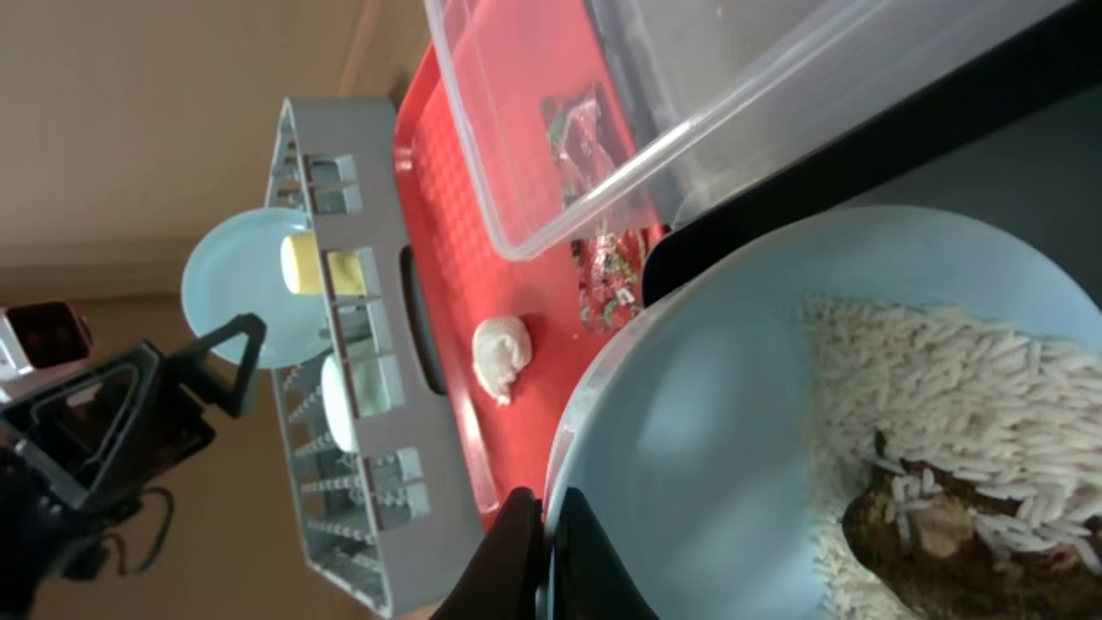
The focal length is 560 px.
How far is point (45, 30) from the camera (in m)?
0.528
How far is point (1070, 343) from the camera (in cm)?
10.2
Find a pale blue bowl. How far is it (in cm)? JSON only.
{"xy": [231, 286], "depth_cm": 61.3}
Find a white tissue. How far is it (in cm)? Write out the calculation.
Location: (503, 343)
Opposite edges: (474, 360), (529, 360)
Size in the image = 529 - 474 = 55 px
Real size: about 4.0 cm
Distance from the camera = focal length * real size / size in the image = 560 * 4.0 / 55 = 40.7 cm
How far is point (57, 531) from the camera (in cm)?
33.9
